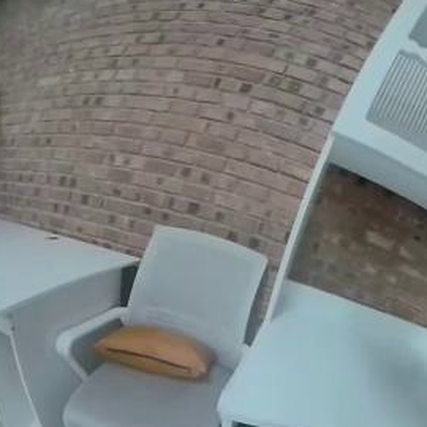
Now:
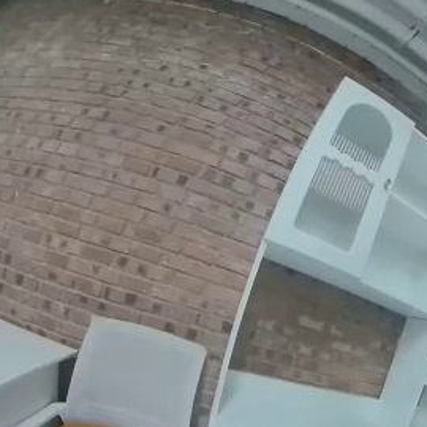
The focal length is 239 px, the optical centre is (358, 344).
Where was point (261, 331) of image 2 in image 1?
[325, 244]
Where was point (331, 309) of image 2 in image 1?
[403, 227]
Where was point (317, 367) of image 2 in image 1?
[381, 290]
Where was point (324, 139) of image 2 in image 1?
[401, 34]
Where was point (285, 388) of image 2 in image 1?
[345, 306]
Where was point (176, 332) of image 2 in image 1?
[238, 241]
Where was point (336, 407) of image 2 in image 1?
[395, 334]
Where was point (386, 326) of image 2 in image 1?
out of view
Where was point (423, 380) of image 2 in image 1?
out of view
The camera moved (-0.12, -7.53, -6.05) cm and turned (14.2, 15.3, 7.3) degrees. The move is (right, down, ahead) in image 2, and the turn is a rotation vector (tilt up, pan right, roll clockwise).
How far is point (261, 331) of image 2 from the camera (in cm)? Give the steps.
Match in image 1: (325, 244)
Lens distortion: too large to triangulate
Estimated depth: about 88.7 cm
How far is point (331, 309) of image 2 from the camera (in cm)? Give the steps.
Match in image 1: (403, 227)
Lens distortion: too large to triangulate
Estimated depth: about 100.5 cm
